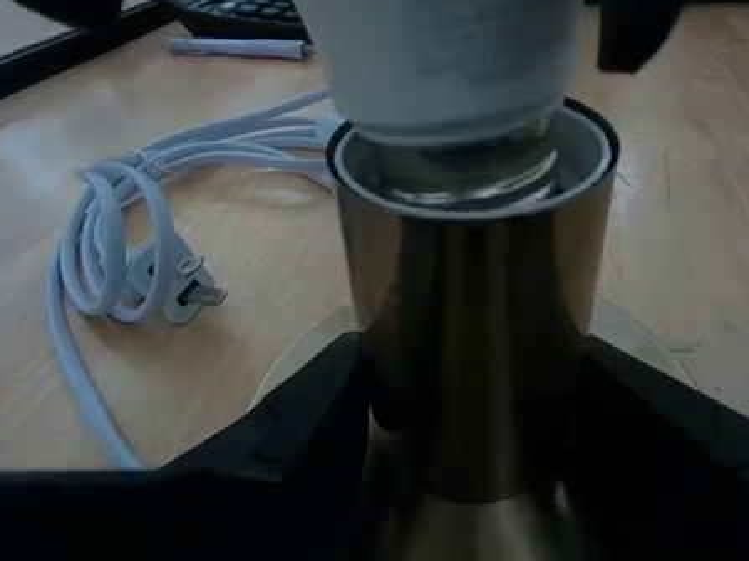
<question>How far apart are the jaw tips and the socket at pixel (476, 293)?
1: 2.2 centimetres 2: 6.9 centimetres 3: 3.9 centimetres 4: 12.2 centimetres</question>
<answer>3</answer>
